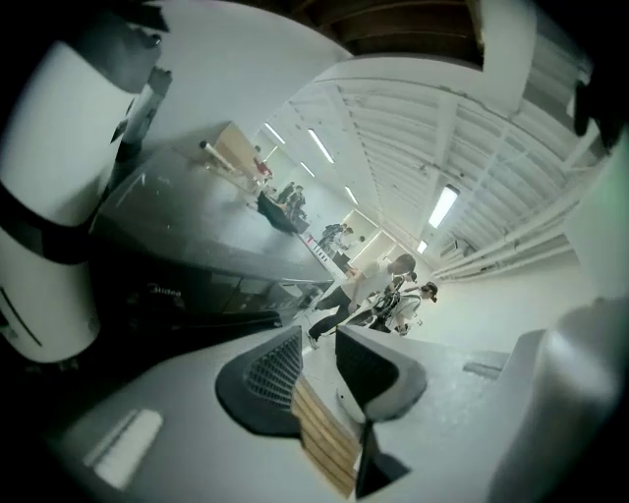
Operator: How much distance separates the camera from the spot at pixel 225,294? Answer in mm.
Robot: Roughly 204mm from the viewpoint.
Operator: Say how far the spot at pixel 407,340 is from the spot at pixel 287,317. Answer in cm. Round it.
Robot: About 42cm apart.
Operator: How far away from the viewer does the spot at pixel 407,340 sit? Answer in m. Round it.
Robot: Roughly 0.07m from the viewpoint.
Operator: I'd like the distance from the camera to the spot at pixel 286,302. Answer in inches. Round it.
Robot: About 14in from the camera.
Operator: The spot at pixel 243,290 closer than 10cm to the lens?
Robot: No
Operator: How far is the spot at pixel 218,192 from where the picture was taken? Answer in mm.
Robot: Depth: 363mm.
